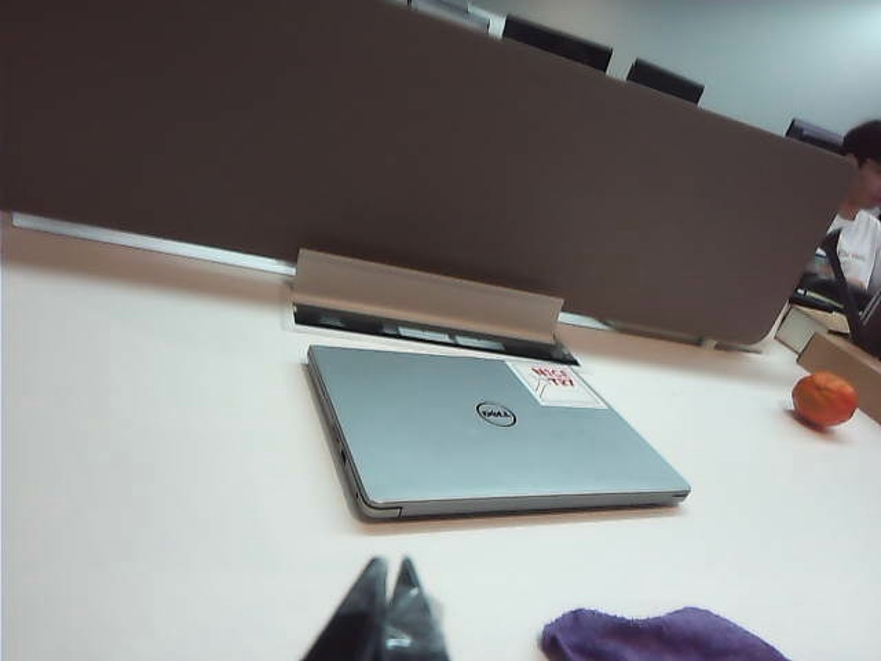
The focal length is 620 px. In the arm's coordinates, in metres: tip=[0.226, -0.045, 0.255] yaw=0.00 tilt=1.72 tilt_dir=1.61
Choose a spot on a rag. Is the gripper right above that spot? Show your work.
Rag: at (649, 635)
Where the gripper would land: below the picture
Offset right in the picture ~ 0.194 m
Offset up in the picture ~ 0.236 m
Picture right, in the arm's axes = (cos(yaw), sin(yaw)) = (cos(0.00), sin(0.00)) = (1.000, 0.000)
Picture up, in the arm's axes = (-sin(yaw), cos(yaw)) = (0.000, 1.000)
Move = offset right * picture right + offset up * picture up = 0.194 * (1.000, 0.000) + 0.236 * (0.000, 1.000) = (0.194, 0.236) m
Target = tip + move = (0.226, -0.045) + (0.194, 0.236) = (0.420, 0.191) m
Distance to move = sqrt(0.194**2 + 0.236**2) = 0.306 m
Lined up (within 0.02 m)? 0.306 >= 0.02, so no
